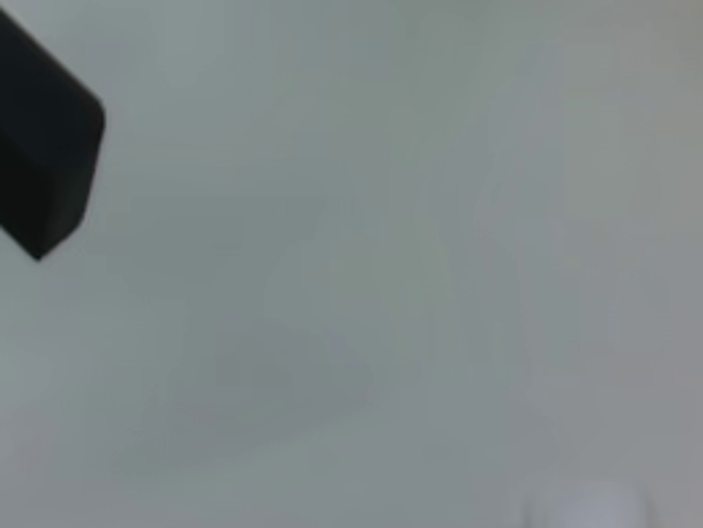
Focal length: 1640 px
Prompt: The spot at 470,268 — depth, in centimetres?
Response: About 24 centimetres

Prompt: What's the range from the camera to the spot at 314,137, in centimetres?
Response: About 25 centimetres

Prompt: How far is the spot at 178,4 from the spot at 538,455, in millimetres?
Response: About 91 millimetres

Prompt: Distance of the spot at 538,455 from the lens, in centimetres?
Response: About 23 centimetres

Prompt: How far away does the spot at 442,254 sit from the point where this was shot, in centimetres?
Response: About 24 centimetres

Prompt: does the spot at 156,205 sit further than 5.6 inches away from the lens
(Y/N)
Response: Y

